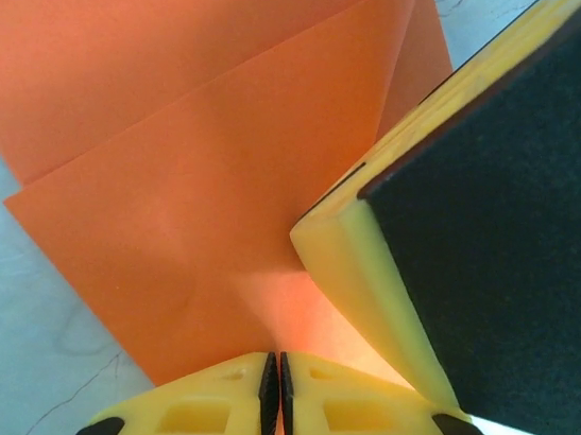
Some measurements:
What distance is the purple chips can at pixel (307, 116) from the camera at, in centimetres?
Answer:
not visible
For this image, is the camera closer to pixel (471, 35) or not, when compared with pixel (17, 141)?
Answer:
no
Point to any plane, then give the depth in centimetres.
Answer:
not in the image
